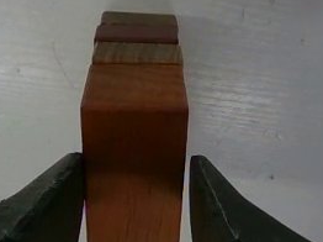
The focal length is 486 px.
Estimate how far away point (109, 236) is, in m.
0.151
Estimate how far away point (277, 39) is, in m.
0.203
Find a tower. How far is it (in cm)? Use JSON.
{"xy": [138, 39], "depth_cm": 17.0}
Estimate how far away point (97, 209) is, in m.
0.146
